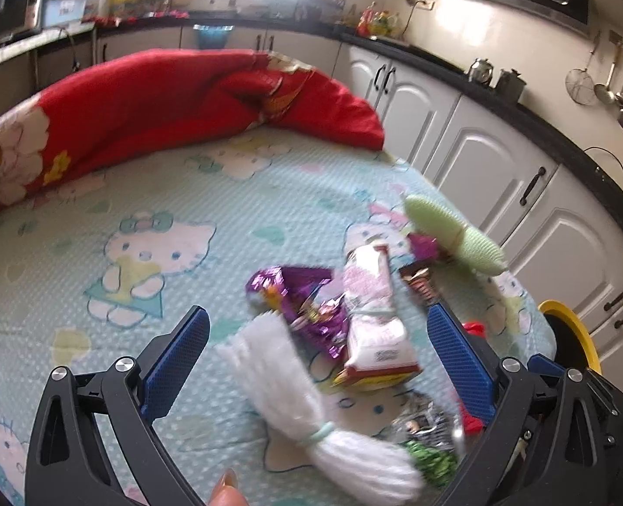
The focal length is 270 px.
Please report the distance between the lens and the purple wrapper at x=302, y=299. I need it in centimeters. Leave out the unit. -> 16.9
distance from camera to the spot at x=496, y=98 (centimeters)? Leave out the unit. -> 51.8
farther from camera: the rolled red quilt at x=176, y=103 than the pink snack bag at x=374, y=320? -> Yes.
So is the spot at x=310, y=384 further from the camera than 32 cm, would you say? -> No.
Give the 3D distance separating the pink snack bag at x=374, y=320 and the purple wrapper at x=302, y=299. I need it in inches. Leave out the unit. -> 1.9
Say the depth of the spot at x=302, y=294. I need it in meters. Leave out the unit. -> 0.169
